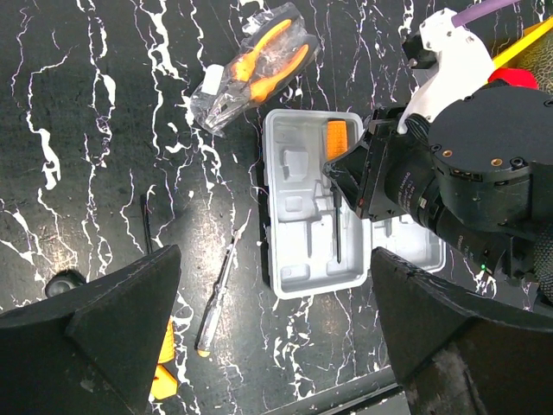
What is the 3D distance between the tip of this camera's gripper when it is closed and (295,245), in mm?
229

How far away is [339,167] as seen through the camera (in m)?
0.346

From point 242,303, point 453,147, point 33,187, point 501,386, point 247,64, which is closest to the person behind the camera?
point 501,386

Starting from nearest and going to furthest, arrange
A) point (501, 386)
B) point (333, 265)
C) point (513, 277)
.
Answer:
point (501, 386) < point (513, 277) < point (333, 265)

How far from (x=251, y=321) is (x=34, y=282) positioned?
208 mm

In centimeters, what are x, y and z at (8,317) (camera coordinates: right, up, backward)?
(-5.6, -2.2, -7.0)

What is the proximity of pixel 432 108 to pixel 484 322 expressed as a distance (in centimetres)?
20.2

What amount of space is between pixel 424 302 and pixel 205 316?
296 mm

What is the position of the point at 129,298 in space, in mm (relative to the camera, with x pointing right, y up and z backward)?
(-44, -26, -98)

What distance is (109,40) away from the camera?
307mm

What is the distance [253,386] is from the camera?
37.6 centimetres

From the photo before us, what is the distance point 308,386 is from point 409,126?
0.322m

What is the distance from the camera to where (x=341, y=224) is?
0.395 meters

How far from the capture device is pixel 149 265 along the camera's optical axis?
11.5 centimetres

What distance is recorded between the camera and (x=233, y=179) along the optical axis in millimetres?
358

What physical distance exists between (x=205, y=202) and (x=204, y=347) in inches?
5.86

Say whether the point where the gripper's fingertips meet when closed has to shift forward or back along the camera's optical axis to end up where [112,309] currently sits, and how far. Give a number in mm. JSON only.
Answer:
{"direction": "back", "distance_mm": 60}

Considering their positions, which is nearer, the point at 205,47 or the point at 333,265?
the point at 205,47

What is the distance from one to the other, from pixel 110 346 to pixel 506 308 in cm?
10.1

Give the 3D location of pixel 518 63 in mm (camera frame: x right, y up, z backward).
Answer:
(339, 207, -469)

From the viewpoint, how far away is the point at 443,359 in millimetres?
83

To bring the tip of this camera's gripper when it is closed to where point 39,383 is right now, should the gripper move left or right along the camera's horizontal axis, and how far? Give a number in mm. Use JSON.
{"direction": "left", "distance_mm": 44}

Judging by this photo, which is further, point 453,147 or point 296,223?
point 296,223

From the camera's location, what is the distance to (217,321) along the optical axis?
35.1 centimetres

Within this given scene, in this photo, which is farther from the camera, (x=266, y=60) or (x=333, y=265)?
(x=333, y=265)

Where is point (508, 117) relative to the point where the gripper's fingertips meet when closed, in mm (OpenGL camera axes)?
(111, 63, -8)

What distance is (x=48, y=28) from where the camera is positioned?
0.289 m
